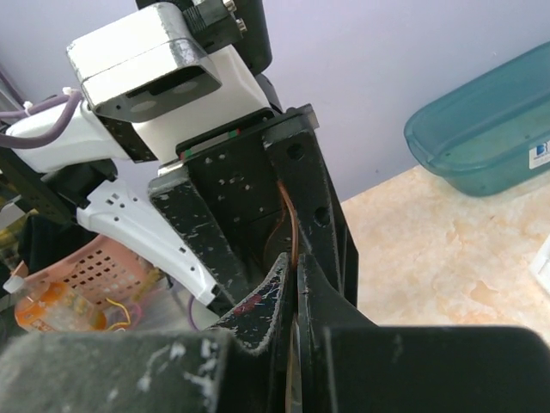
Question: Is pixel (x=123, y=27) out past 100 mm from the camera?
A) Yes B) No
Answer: A

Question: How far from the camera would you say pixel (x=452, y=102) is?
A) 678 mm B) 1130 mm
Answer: A

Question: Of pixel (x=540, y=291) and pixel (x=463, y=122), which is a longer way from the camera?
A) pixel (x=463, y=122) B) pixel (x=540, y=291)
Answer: A

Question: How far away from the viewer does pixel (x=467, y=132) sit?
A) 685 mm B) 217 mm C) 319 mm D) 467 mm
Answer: A

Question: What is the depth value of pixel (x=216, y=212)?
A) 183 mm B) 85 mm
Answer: A

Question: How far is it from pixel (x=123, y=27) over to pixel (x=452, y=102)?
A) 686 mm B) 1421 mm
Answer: A

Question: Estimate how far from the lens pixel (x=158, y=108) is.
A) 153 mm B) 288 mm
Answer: A

